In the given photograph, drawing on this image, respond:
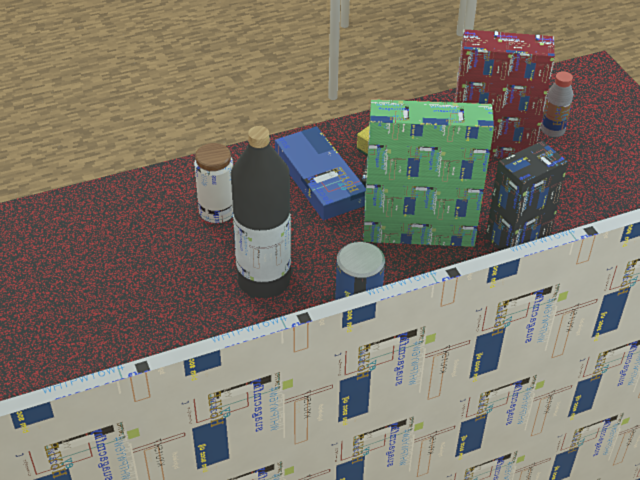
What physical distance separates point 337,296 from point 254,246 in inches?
6.17

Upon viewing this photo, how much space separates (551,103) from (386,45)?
5.146 ft

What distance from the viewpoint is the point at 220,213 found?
73.06 inches

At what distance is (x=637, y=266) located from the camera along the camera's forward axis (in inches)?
58.61

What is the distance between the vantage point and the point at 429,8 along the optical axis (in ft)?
12.00

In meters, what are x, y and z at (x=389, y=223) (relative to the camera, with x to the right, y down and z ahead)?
(0.116, -0.027, 1.815)

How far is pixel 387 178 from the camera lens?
1.74 meters

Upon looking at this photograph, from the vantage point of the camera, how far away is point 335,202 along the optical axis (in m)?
1.87

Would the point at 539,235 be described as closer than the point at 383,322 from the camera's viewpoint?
No

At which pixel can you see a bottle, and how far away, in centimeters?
(558, 105), 199.5 centimeters

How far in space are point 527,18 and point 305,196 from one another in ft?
6.42

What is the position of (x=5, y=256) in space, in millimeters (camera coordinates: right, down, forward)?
(-524, 27, 1818)

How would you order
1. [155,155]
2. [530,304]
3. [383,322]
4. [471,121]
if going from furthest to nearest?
[155,155]
[471,121]
[530,304]
[383,322]

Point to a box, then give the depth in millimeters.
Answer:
(525, 196), 1732 millimeters

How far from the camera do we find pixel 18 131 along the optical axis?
3.19 m

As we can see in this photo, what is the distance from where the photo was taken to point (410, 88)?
11.005 ft

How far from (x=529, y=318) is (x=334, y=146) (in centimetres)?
66.7

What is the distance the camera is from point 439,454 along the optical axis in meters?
1.64

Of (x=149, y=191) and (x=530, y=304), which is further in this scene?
(x=149, y=191)
